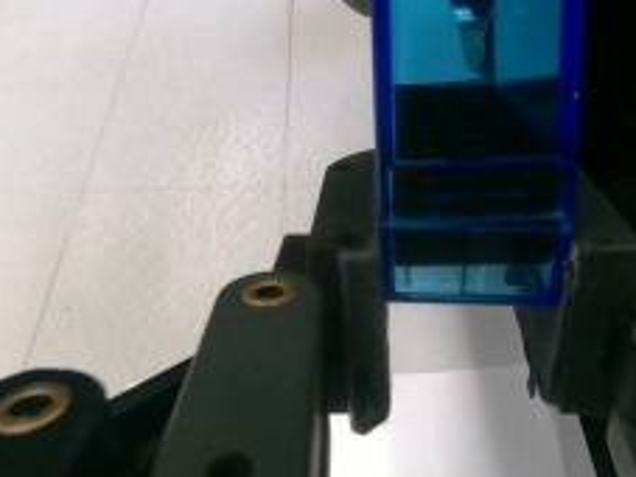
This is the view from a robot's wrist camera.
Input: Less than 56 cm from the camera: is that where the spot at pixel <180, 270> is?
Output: yes
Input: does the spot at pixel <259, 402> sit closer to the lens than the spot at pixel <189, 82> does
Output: yes
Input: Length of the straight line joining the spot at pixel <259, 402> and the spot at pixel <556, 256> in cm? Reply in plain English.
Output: Close to 4.9 cm.
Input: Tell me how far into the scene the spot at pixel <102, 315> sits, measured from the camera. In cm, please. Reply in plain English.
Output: Around 25.0 cm.
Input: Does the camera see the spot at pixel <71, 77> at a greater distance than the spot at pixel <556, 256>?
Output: yes
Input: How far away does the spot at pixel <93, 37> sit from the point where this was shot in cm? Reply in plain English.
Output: Approximately 38.3 cm.
